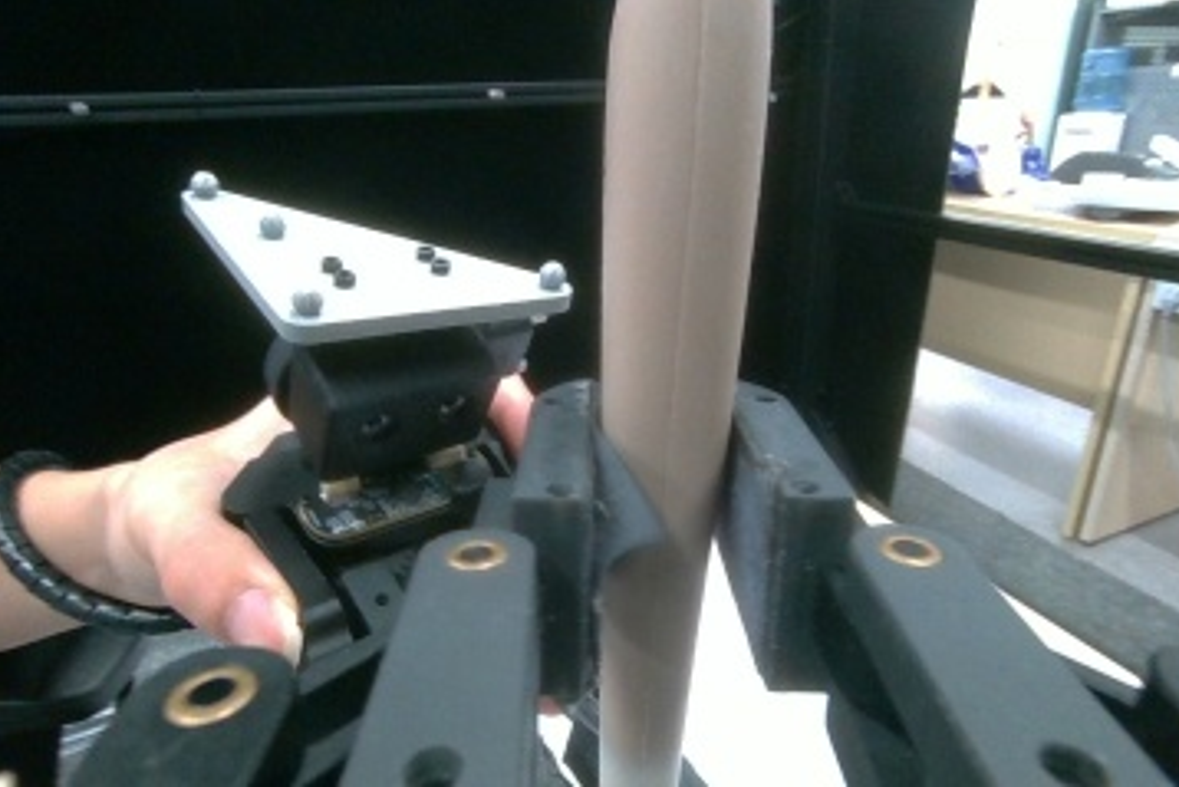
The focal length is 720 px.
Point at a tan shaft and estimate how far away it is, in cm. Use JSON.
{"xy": [689, 47], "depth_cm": 7.4}
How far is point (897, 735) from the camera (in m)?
0.067
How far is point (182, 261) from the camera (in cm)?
108.1
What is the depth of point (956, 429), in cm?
224.1
